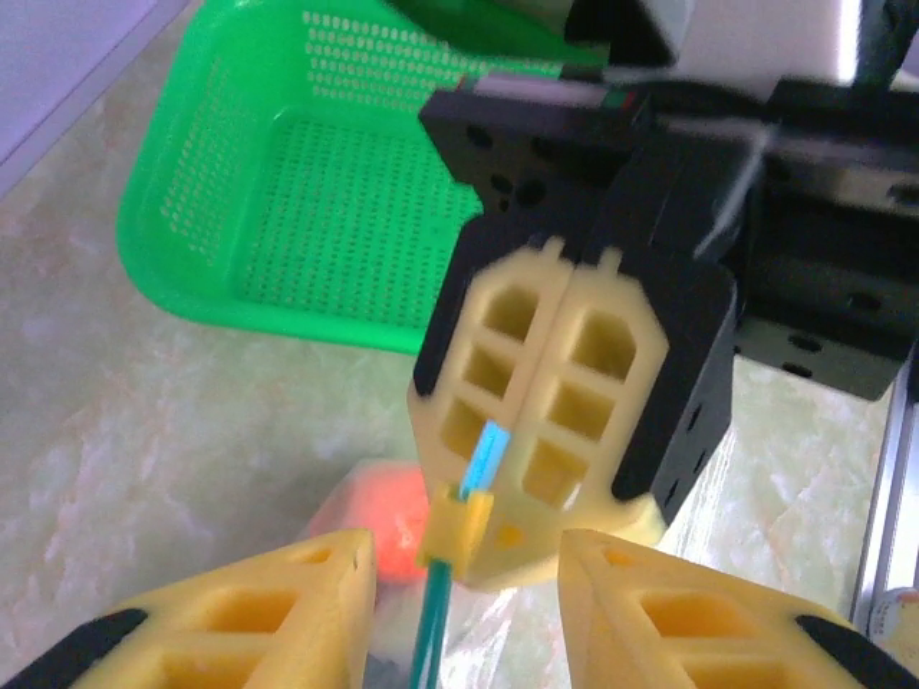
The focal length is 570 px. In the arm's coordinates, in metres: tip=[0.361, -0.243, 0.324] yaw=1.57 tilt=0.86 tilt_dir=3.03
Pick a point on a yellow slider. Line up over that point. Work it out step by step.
Yellow slider: pixel (460, 524)
Going straight down, the gripper lands at: (465, 520)
Gap right in the picture ≈ -0.001 m
Gap up in the picture ≈ -0.001 m
Picture right, in the arm's axes = (cos(yaw), sin(yaw)) = (cos(1.57), sin(1.57)) = (0.001, 1.000)
Picture up, in the arm's axes = (-sin(yaw), cos(yaw)) = (-1.000, 0.001)
Move = gap right · picture right + gap up · picture up = -0.001 · (0.001, 1.000) + (-0.001) · (-1.000, 0.001) = (0.001, -0.001) m
Target = tip + move = (0.361, -0.243) + (0.001, -0.001) = (0.362, -0.244) m
Length of the move = √(0.001² + (-0.001)²) = 0.001 m
Already lined up (within 0.02 m)? 0.001 < 0.02, so yes
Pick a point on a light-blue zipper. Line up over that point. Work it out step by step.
Light-blue zipper: pixel (488, 455)
Going straight down, the gripper lands at: (465, 520)
Gap right in the picture ≈ 0.004 m
Gap up in the picture ≈ 0.011 m
Picture right, in the arm's axes = (cos(yaw), sin(yaw)) = (cos(1.57), sin(1.57)) = (0.001, 1.000)
Picture up, in the arm's axes = (-sin(yaw), cos(yaw)) = (-1.000, 0.001)
Move = gap right · picture right + gap up · picture up = 0.004 · (0.001, 1.000) + 0.011 · (-1.000, 0.001) = (-0.011, 0.004) m
Target = tip + move = (0.361, -0.243) + (-0.011, 0.004) = (0.350, -0.239) m
Length of the move = √((-0.011)² + 0.004²) = 0.012 m
Already lined up (within 0.02 m)? 0.012 < 0.02, so yes
